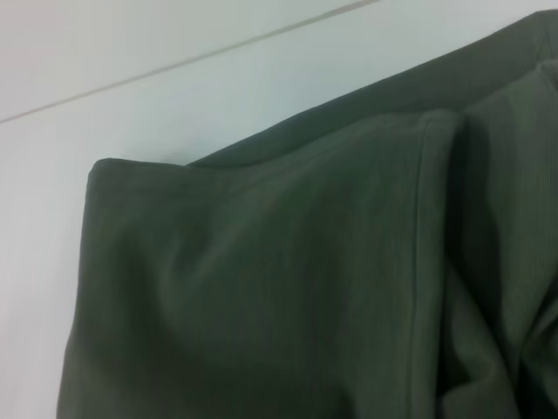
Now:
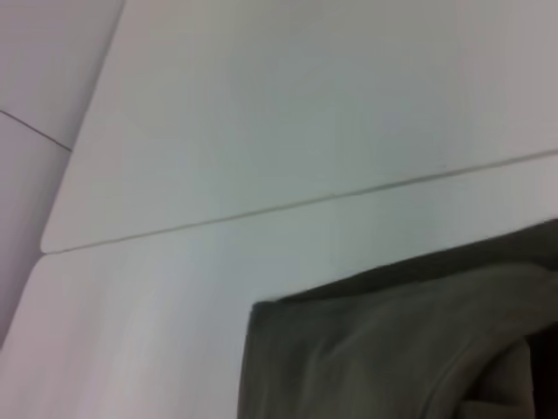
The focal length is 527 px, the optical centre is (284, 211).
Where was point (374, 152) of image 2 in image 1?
out of view
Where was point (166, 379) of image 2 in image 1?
[52, 280]
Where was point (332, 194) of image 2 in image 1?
[266, 30]
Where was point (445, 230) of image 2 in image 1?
[417, 55]
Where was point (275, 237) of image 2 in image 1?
[191, 94]
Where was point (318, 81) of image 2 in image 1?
out of view
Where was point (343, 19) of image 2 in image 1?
out of view
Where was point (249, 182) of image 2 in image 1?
[159, 30]
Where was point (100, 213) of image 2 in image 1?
out of view
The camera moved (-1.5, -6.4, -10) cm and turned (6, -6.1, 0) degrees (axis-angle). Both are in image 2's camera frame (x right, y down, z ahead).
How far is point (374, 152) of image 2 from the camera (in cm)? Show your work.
In image 1: out of view, so can't triangulate
Estimated depth ~ 43.4 cm
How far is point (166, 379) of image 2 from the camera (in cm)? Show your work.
In image 1: (52, 280)
Lens distortion: small
With the camera's turn undone = (52, 280) rotated by (-6, 6.1, 0) degrees = (113, 333)
Parallax in x = 113 - 166 = -53 px
Pixels from centre = 113 - 284 = -171 px
Depth = (focal length * move right - pixels from centre * move ahead) / parallax = (527 * (-1.5) - (-171) * (-10)) / (-53) = (-790.5 - 1710) / (-53) = -2500.5 / (-53) = 47.2 cm
